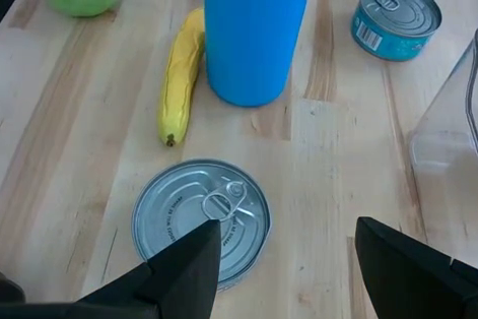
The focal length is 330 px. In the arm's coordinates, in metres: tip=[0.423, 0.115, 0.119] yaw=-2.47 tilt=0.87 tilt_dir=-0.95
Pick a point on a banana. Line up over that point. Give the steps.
Banana: pixel (188, 47)
Spot straight below the gripper: (268, 301)
Gap right in the image ~ -0.068 m
Gap up in the image ~ 0.189 m
Image right, in the arm's axes = (cos(yaw), sin(yaw)) = (cos(-2.47), sin(-2.47)) = (-0.783, -0.622)
Image up, in the arm's axes = (-sin(yaw), cos(yaw)) = (0.622, -0.783)
Move = gap right * image right + gap up * image up = -0.068 * (-0.783, -0.622) + 0.189 * (0.622, -0.783) = (0.171, -0.106) m
Target = tip + move = (0.423, 0.115) + (0.171, -0.106) = (0.594, 0.009) m
Distance to move = sqrt(0.171**2 + (-0.106)**2) = 0.201 m
Lined up to begin with (within 0.02 m)? 0.201 >= 0.02, so no
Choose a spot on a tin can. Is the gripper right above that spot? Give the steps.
Tin can: pixel (203, 189)
Spot straight below the gripper: (268, 301)
Gap right in the image ~ -0.045 m
Gap up in the image ~ 0.064 m
Image right, in the arm's axes = (cos(yaw), sin(yaw)) = (cos(-2.47), sin(-2.47)) = (-0.783, -0.622)
Image up, in the arm's axes = (-sin(yaw), cos(yaw)) = (0.622, -0.783)
Move = gap right * image right + gap up * image up = -0.045 * (-0.783, -0.622) + 0.064 * (0.622, -0.783) = (0.075, -0.022) m
Target = tip + move = (0.423, 0.115) + (0.075, -0.022) = (0.498, 0.093) m
Distance to move = sqrt(0.075**2 + (-0.022)**2) = 0.078 m
Lined up (within 0.02 m)? 0.078 >= 0.02, so no
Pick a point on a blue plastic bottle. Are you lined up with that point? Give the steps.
Blue plastic bottle: pixel (251, 25)
Spot straight below the gripper: (268, 301)
Gap right in the image ~ -0.017 m
Gap up in the image ~ 0.158 m
Image right, in the arm's axes = (cos(yaw), sin(yaw)) = (cos(-2.47), sin(-2.47)) = (-0.783, -0.622)
Image up, in the arm's axes = (-sin(yaw), cos(yaw)) = (0.622, -0.783)
Move = gap right * image right + gap up * image up = -0.017 * (-0.783, -0.622) + 0.158 * (0.622, -0.783) = (0.112, -0.113) m
Target = tip + move = (0.423, 0.115) + (0.112, -0.113) = (0.535, 0.002) m
Distance to move = sqrt(0.112**2 + (-0.113)**2) = 0.159 m
Lined up (within 0.02 m)? 0.159 >= 0.02, so no
